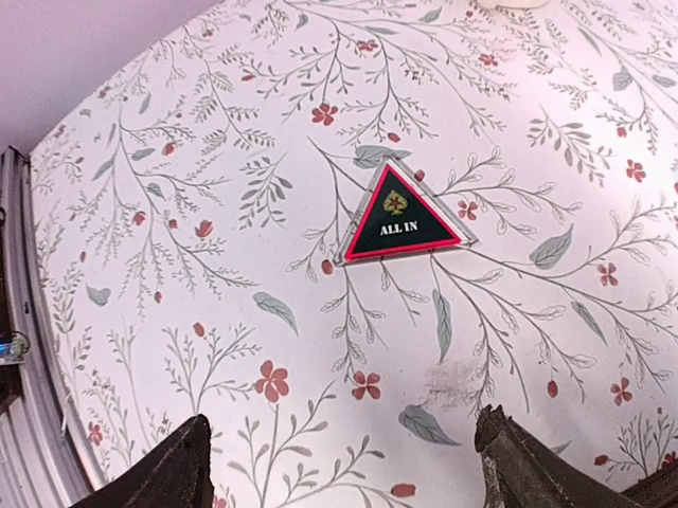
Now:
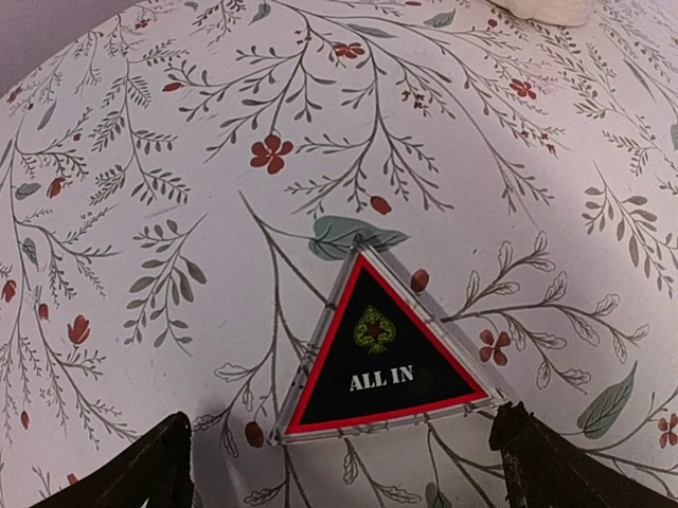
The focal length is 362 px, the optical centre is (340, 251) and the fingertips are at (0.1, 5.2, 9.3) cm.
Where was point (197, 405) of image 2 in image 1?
[291, 256]
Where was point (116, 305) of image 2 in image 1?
[231, 209]
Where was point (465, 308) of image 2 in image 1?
[447, 189]
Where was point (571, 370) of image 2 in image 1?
[521, 225]
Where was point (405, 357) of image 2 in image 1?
[412, 216]
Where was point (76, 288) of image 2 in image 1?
[199, 205]
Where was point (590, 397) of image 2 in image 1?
[537, 242]
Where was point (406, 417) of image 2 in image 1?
[415, 250]
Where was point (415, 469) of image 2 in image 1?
[425, 281]
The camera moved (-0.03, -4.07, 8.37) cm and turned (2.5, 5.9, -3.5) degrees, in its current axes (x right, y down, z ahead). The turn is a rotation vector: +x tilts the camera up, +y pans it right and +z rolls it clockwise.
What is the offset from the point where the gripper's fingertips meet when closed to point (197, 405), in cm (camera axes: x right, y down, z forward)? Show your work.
In image 1: (291, 256)
Lens distortion: too large to triangulate
Depth by eye: about 10.2 cm
Right of the camera: about -4.6 cm
Down from the camera: about 4.9 cm
Offset = (right, down, depth) - fingertips = (-4.6, 4.9, 10.2) - (0.1, 5.2, 9.3) = (-4.7, -0.3, 0.9) cm
Would closing now pinch that exact spot? maybe
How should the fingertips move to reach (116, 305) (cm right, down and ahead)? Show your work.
In image 1: (231, 209)
Lens distortion: too large to triangulate
Depth by eye: about 11.6 cm
Right of the camera: about -8.4 cm
Down from the camera: about 2.0 cm
Offset = (right, down, depth) - fingertips = (-8.4, 2.0, 11.6) - (0.1, 5.2, 9.3) = (-8.5, -3.2, 2.3) cm
Would closing now pinch that exact spot? no
